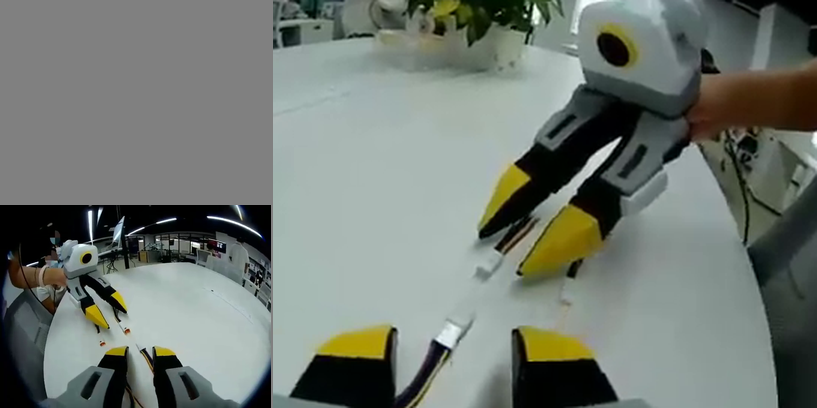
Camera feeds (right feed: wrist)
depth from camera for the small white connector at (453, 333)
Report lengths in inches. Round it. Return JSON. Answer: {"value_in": 5}
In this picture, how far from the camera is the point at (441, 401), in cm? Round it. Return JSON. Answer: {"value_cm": 11}
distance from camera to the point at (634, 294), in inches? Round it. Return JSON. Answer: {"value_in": 8}
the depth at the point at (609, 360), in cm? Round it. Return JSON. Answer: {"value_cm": 15}
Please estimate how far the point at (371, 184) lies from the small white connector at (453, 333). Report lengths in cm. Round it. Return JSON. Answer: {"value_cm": 15}
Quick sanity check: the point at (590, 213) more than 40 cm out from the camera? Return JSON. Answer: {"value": false}
